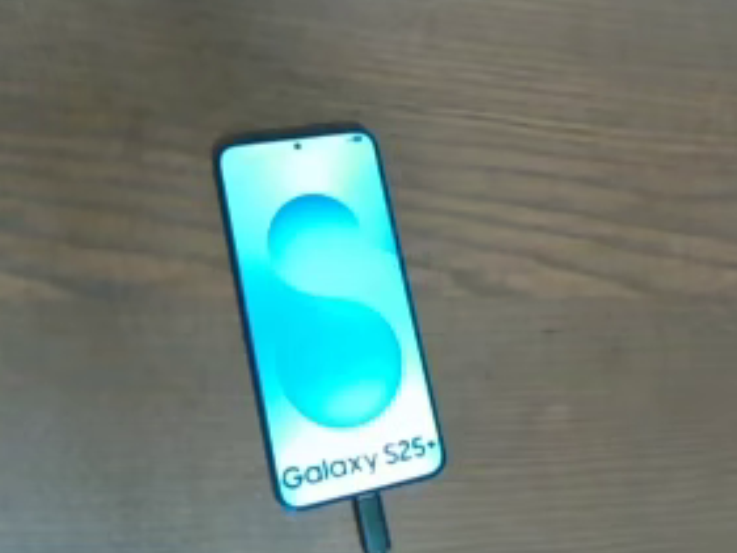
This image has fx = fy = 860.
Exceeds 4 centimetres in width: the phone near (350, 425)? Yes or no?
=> yes
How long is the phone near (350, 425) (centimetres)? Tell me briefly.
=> Around 15.8 centimetres, longest side.
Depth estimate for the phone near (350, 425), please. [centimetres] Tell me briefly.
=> Depth: 35.7 centimetres.
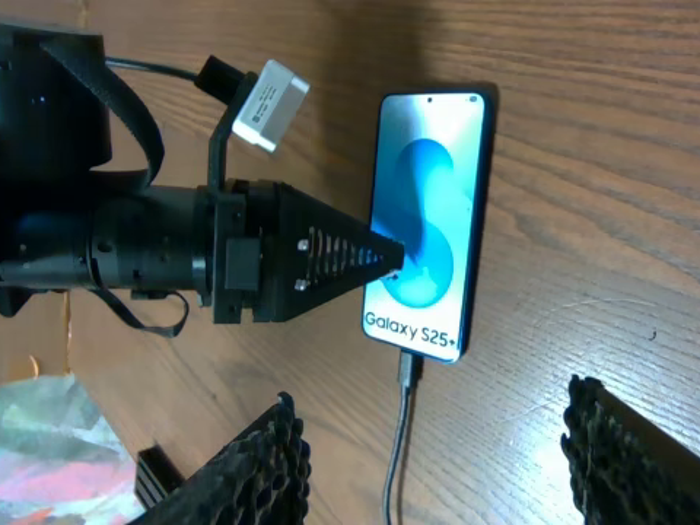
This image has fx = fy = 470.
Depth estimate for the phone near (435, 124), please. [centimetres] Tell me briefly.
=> Depth: 27.8 centimetres.
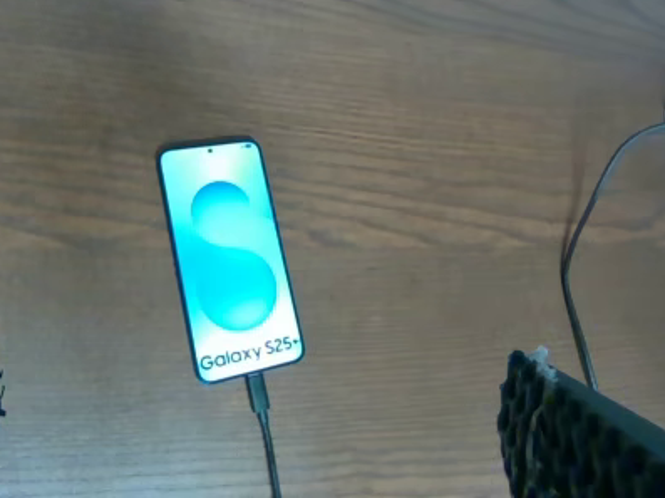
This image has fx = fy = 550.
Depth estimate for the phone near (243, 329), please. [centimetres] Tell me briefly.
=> Depth: 35.7 centimetres.
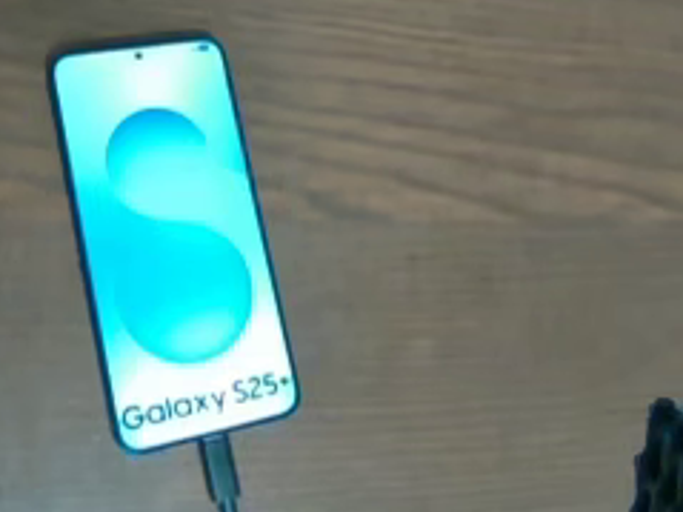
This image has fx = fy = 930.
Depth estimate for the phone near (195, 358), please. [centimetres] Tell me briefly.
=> Depth: 35.8 centimetres.
